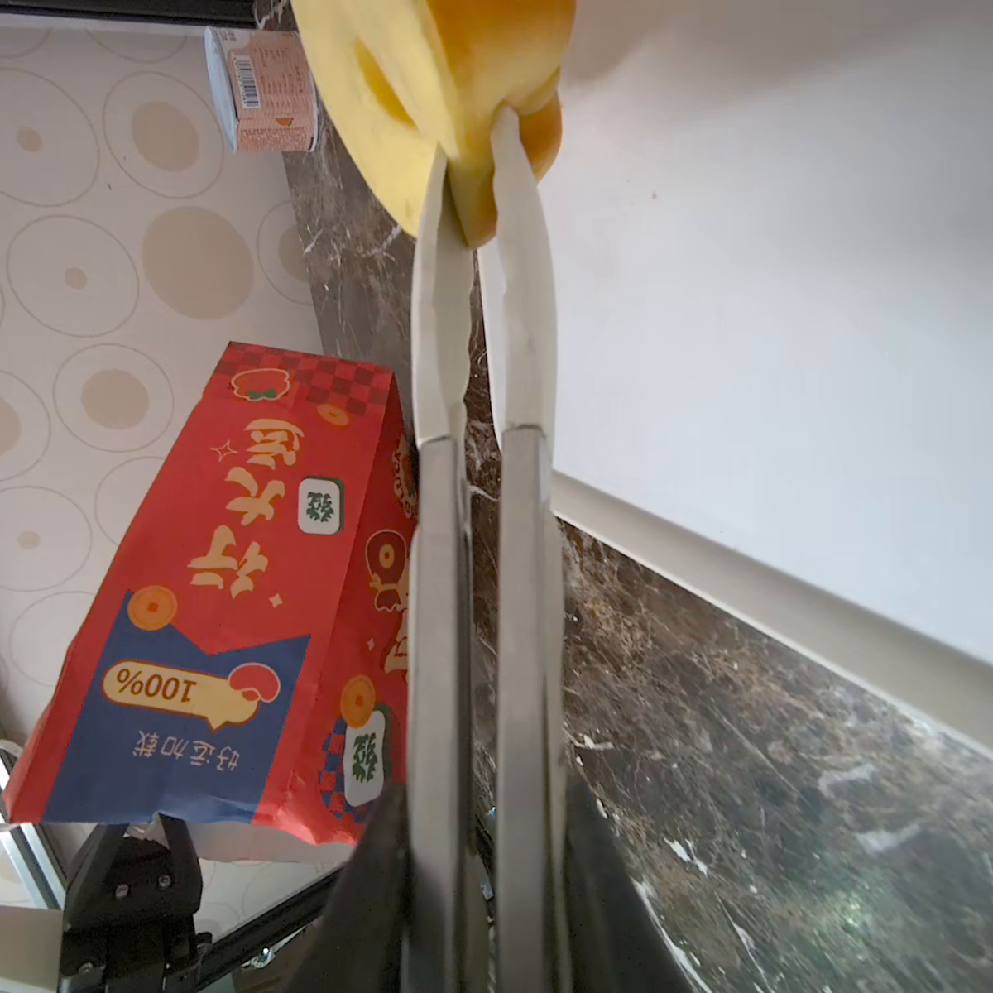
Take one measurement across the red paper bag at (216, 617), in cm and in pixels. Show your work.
True size ≈ 24.6 cm
Edge pixels: (202, 822), (237, 344)
Size in pixels = sqrt((237 - 202)^2 + (822 - 344)^2) = 479 px
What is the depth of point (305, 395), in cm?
33.5
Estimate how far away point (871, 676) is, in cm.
13.5
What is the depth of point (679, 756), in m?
0.233
